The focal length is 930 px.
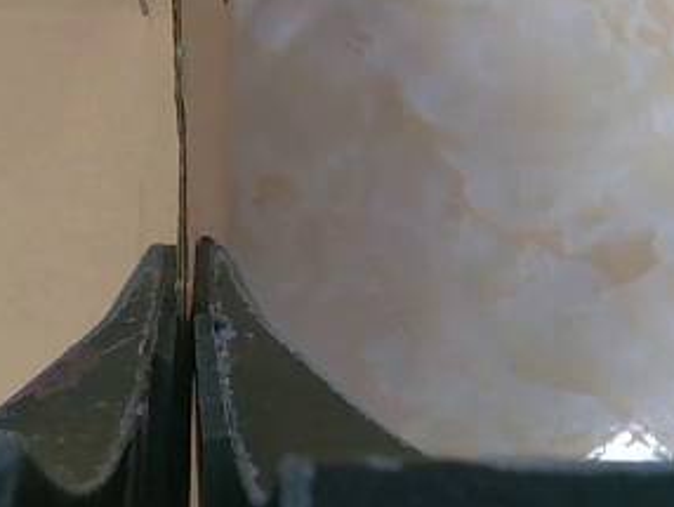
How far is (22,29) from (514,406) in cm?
19.8

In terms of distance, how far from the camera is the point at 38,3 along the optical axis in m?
0.284

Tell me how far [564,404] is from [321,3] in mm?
150

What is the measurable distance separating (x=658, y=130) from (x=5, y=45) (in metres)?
0.209

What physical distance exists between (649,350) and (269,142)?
0.135 metres

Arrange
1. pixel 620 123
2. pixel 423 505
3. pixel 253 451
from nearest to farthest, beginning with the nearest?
pixel 423 505 → pixel 253 451 → pixel 620 123

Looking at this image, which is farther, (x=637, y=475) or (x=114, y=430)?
(x=114, y=430)

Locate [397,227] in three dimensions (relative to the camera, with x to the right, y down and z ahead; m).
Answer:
(0.019, -0.009, 0.308)

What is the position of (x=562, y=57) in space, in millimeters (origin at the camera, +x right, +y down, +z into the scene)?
(71, -63, 301)

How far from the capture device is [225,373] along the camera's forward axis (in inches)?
3.72

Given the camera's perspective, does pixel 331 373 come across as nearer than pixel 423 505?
No

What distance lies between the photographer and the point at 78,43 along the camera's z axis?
281mm

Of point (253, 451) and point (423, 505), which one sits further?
point (253, 451)

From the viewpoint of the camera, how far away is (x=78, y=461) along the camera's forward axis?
0.229ft

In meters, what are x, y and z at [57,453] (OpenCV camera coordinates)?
(-0.022, 0.016, 0.072)

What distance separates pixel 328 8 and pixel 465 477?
0.947 feet

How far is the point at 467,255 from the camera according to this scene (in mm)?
306

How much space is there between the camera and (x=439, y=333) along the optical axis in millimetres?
307

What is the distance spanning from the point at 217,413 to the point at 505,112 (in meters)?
0.235

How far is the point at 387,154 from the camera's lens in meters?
0.308

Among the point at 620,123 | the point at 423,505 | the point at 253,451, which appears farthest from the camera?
the point at 620,123

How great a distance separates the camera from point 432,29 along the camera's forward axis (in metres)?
0.305

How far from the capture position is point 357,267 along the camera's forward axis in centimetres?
31.0
